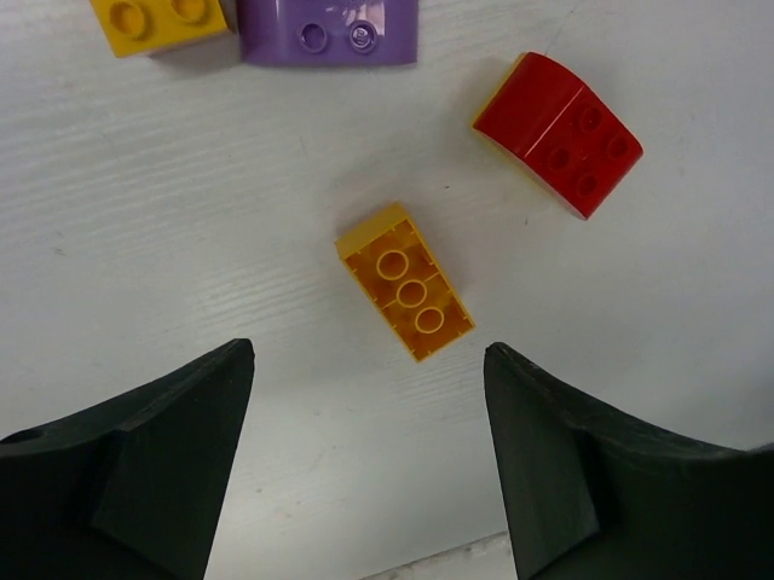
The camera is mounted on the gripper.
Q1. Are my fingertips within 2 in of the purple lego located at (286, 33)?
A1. No.

